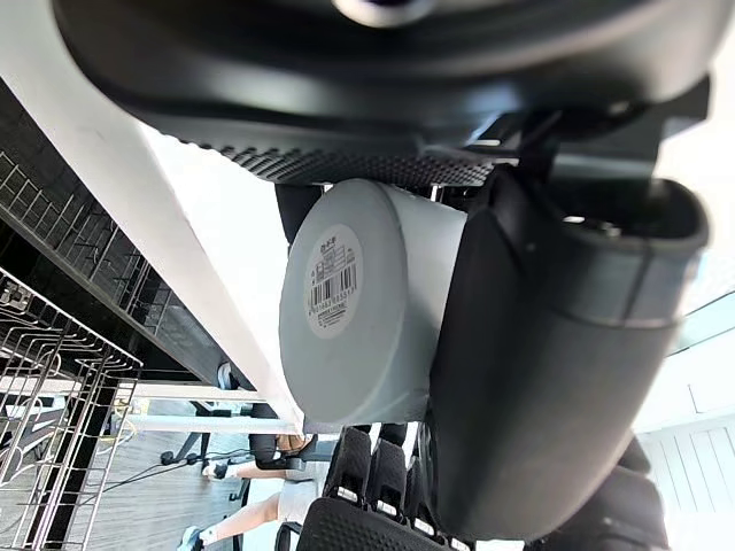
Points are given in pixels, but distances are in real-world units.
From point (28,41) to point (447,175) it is 0.13 metres.
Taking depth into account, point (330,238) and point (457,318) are 0.05 metres apart.
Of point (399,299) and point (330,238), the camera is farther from point (330,238).
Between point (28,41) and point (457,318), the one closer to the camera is point (457,318).
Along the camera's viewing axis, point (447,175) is 0.09 metres out.
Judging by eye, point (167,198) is 0.16 metres from the camera.
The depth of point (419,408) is 0.08 metres.
